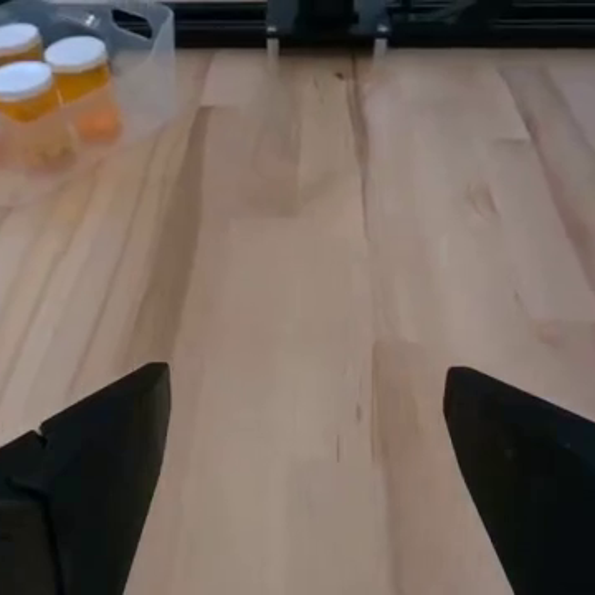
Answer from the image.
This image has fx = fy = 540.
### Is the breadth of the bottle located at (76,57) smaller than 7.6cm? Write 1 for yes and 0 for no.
1

